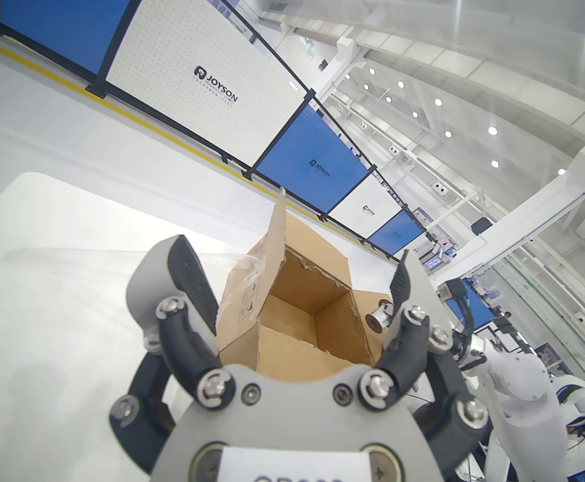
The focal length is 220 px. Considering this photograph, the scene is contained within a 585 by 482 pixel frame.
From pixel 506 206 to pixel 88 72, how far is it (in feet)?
33.266

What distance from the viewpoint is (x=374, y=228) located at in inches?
168.52

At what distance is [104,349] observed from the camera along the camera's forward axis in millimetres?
290

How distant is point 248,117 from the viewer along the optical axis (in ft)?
7.089

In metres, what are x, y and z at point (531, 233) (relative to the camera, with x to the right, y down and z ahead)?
(6.200, -0.216, 5.378)

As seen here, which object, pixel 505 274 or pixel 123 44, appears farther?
pixel 505 274

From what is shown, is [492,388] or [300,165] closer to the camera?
[492,388]

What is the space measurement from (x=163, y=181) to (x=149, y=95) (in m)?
0.908

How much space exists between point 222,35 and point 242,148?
0.956 m

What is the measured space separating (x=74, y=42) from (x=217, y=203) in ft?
5.030

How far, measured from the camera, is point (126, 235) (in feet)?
1.394

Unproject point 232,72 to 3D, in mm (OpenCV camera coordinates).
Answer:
(-577, -1478, 1849)

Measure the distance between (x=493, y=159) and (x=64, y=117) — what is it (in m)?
10.681

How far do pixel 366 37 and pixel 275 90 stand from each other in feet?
32.869

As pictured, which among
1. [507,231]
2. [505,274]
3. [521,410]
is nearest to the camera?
[521,410]

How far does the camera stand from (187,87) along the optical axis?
182.7cm

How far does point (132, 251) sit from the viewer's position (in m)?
0.413

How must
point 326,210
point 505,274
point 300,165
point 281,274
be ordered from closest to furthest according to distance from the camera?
point 281,274 < point 300,165 < point 326,210 < point 505,274

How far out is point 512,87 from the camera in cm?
573.9

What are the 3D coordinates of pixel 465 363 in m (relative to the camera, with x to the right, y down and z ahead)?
(0.311, 0.229, 0.387)

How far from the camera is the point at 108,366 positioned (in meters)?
0.281

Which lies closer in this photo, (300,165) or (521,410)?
(521,410)

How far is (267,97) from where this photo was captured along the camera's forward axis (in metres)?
2.075
